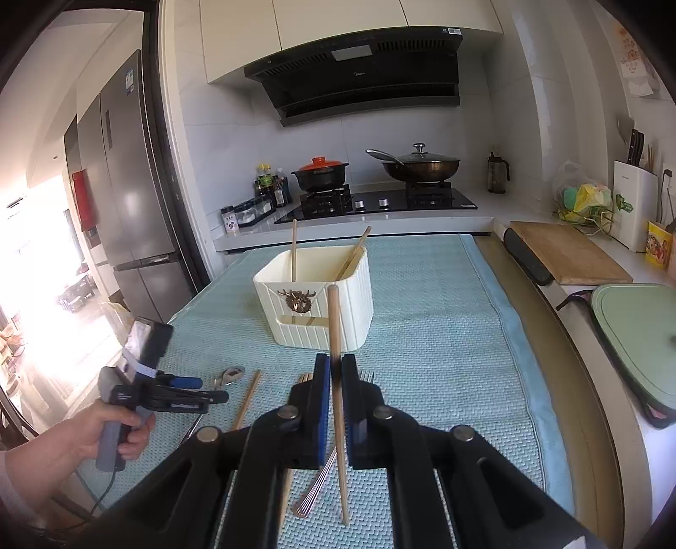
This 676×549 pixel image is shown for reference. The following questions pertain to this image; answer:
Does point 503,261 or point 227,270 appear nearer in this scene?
point 503,261

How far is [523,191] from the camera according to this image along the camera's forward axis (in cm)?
77.4

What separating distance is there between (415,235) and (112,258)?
1692 millimetres

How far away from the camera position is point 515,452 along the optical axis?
189mm

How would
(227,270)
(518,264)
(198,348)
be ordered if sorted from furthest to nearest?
(227,270) → (518,264) → (198,348)

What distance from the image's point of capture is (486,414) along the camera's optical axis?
24.8cm

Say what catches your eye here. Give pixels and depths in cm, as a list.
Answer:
- holder [317, 305]: 35.6 cm
- single chopstick [336, 338]: 13.1 cm

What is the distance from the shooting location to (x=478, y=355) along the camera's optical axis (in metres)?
0.33

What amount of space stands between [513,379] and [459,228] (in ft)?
1.81

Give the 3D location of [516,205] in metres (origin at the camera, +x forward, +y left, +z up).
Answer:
(0.754, -0.680, 0.322)

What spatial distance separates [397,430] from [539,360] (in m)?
0.36

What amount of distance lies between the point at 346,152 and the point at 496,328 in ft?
3.77

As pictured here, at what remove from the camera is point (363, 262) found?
38.7 cm

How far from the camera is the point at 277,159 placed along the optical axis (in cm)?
127.5

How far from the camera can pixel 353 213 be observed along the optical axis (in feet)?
2.91

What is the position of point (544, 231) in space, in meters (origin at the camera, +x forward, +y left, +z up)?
(0.466, -0.515, 0.148)

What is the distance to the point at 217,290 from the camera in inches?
26.52

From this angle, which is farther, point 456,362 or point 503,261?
point 503,261
